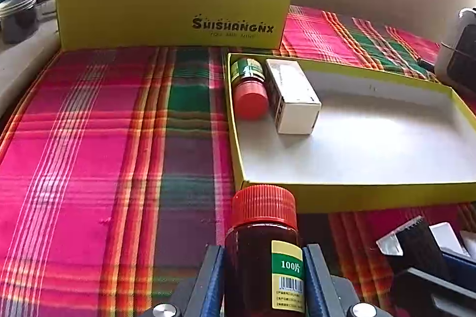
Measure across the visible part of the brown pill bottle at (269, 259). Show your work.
Actual size ≈ 2.9 cm
Edges: (223, 259), (303, 259)
Size in the image = 303 − 223 = 80 px
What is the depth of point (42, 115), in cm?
21.5
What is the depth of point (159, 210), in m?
0.184
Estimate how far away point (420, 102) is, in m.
0.330
